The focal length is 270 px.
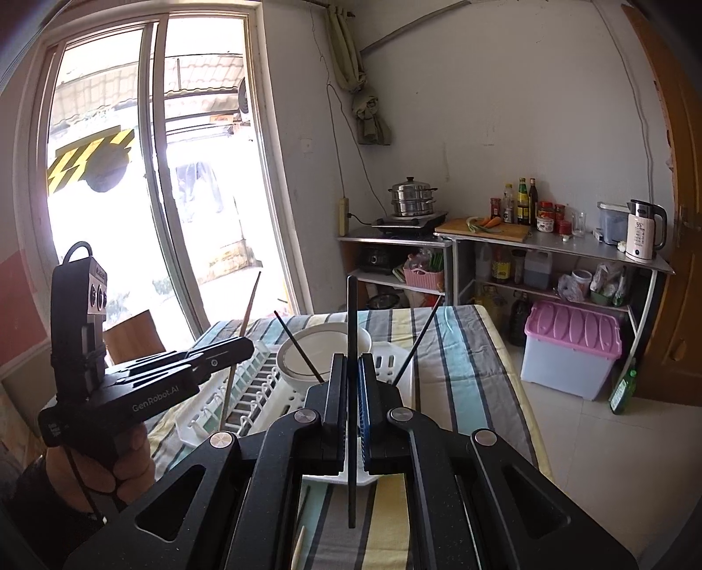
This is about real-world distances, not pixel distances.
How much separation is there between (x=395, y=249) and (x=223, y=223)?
7.270ft

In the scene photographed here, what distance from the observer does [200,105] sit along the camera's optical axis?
2207 mm

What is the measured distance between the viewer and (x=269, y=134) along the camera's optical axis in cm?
130.0

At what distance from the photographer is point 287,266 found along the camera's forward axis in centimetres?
159.3

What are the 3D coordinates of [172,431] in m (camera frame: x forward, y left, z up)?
(0.367, 0.319, -0.249)

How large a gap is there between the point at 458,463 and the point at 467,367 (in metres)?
0.418

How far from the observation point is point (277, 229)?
1.509 m

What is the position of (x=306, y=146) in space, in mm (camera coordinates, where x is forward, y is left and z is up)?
(1384, 244, 857)

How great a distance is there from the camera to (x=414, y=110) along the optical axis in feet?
4.724

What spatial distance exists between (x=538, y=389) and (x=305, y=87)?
2128 mm

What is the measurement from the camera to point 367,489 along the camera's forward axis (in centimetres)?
26.4

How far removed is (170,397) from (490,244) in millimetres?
1571

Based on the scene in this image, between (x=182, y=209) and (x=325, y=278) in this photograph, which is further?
(x=182, y=209)

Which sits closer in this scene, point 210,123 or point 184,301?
point 184,301

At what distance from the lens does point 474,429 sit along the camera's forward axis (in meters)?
0.314

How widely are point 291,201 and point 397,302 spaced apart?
3.019 feet

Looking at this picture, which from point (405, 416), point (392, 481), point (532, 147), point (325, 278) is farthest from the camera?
point (325, 278)

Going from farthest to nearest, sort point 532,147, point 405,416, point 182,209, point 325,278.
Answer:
1. point 182,209
2. point 325,278
3. point 532,147
4. point 405,416

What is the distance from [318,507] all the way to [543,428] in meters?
1.170

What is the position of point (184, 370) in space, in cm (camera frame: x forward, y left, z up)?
(13.2, 9.5, -4.4)

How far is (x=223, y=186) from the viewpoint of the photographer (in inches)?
107.95

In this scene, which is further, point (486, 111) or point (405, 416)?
point (486, 111)

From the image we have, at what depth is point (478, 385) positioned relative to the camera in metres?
0.387
